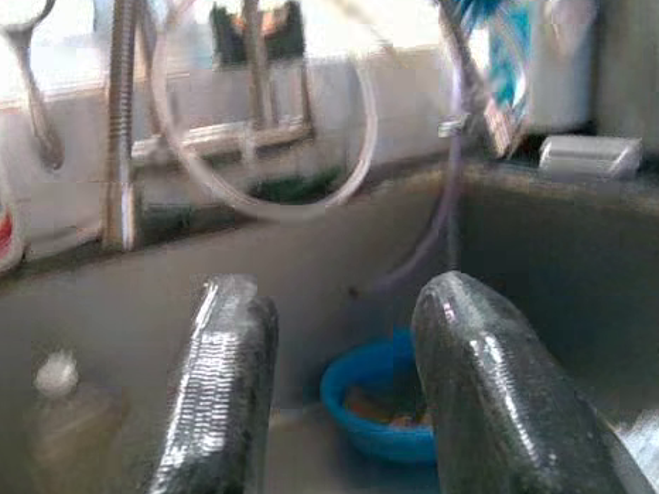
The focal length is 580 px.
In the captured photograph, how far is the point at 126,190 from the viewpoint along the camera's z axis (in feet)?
1.07

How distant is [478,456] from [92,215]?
1.632 ft

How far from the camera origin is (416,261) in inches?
24.68

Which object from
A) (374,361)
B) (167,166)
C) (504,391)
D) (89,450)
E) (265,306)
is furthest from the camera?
(374,361)

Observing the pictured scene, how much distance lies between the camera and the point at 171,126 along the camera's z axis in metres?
0.48

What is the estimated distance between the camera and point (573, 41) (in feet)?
1.80

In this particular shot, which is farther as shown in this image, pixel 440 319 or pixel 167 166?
pixel 167 166

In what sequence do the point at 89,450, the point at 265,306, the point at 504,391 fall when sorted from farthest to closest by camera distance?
the point at 89,450
the point at 265,306
the point at 504,391

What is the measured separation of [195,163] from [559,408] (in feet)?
1.50

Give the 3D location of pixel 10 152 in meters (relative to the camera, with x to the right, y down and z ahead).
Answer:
(-0.274, -0.081, 0.476)

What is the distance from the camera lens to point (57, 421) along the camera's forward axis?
41.5 cm

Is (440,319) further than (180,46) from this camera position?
No

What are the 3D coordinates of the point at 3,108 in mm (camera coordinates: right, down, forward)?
(-276, -117, 470)

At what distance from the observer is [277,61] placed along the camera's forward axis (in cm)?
57.2

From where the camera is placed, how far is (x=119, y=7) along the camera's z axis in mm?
334

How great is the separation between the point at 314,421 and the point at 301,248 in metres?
0.18

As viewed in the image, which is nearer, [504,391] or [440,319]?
[504,391]

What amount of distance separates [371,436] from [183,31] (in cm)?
40.6

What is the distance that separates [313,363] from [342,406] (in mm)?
62

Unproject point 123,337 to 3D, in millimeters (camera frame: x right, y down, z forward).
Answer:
(-180, 79, 481)

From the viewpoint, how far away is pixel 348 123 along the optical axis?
24.00 inches

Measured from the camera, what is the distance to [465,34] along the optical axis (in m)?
0.44
